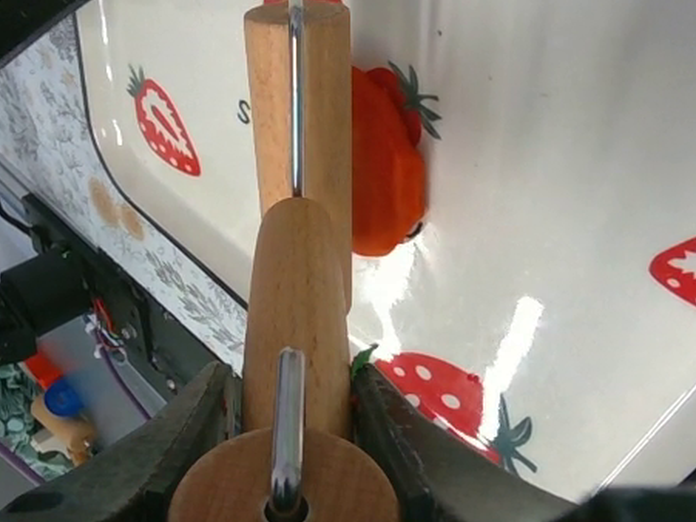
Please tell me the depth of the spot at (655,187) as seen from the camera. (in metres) 0.185 m
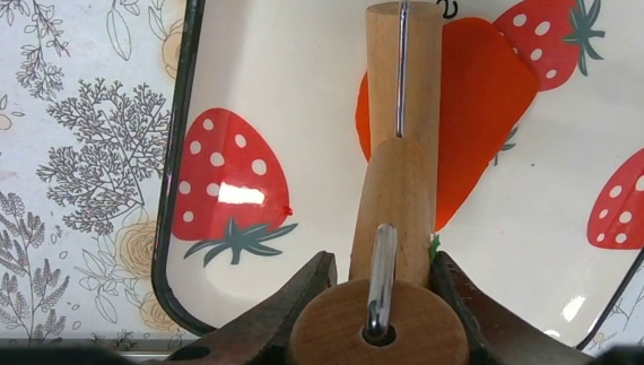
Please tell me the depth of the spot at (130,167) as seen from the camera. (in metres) 0.245 m
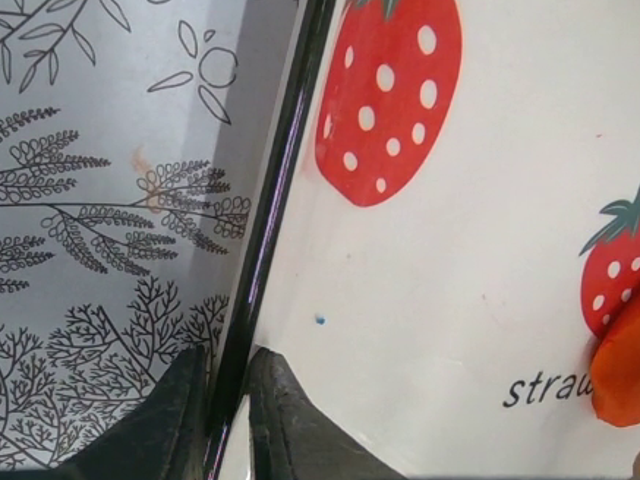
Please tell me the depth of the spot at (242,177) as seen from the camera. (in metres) 0.137 m
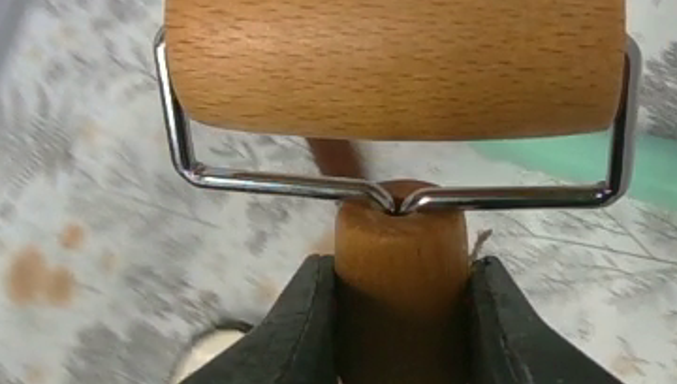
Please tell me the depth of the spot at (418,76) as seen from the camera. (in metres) 0.103 m
